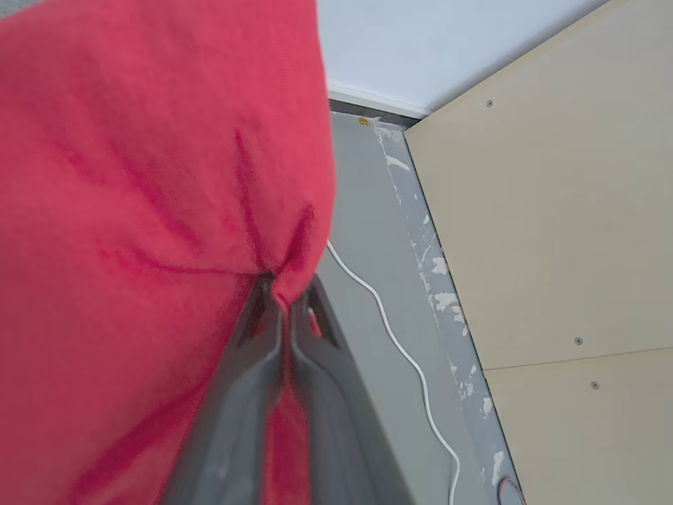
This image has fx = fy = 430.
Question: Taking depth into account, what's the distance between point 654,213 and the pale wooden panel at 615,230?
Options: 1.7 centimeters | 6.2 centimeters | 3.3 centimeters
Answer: 6.2 centimeters

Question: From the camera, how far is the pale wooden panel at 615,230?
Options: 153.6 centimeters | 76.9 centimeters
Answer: 76.9 centimeters

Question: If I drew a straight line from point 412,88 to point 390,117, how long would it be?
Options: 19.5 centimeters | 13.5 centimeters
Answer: 13.5 centimeters

